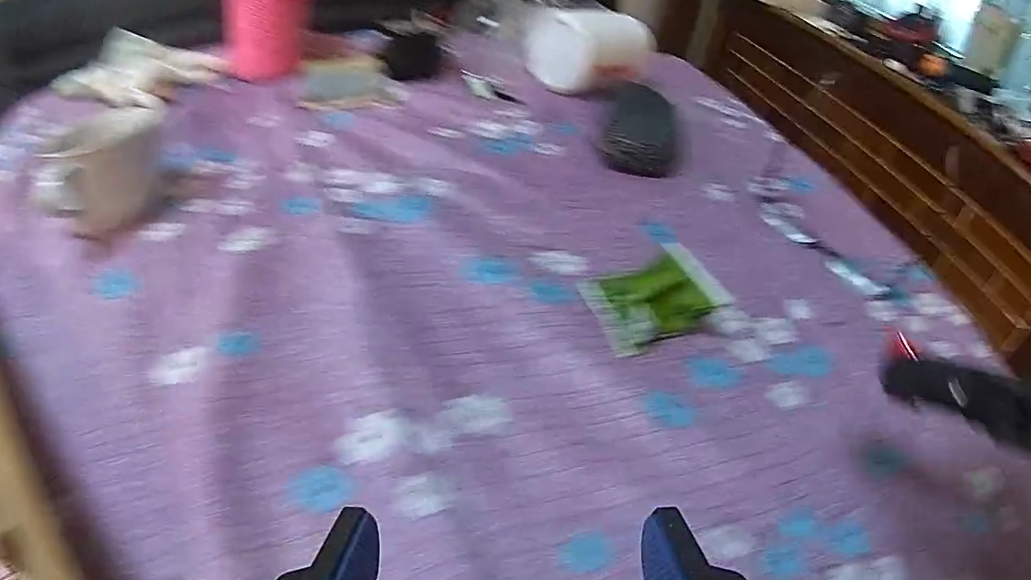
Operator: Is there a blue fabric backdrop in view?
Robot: no
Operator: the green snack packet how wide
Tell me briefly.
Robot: Around 4.1 centimeters, I'd say.
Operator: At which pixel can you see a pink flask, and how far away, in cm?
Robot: column 263, row 15, 42.8 centimeters
